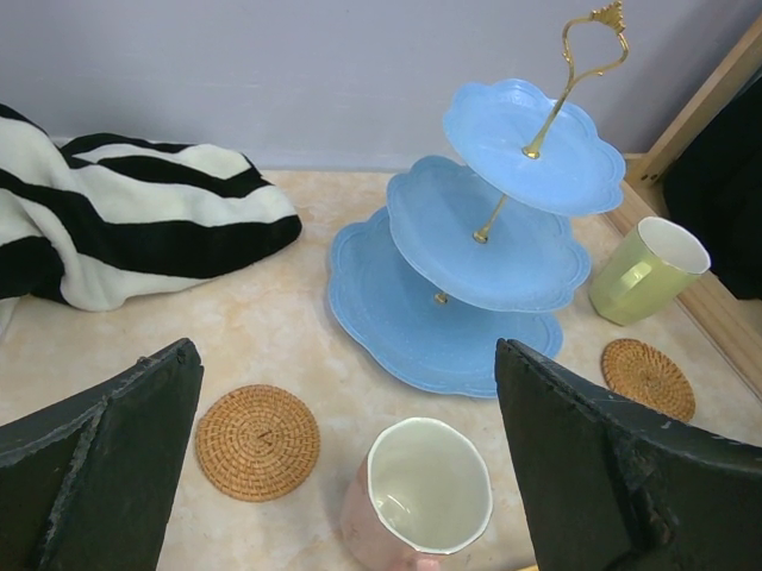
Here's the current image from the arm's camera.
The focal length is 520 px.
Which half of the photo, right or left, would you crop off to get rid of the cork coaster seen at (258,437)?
Left
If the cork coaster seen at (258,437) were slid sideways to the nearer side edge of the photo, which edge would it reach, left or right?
Left
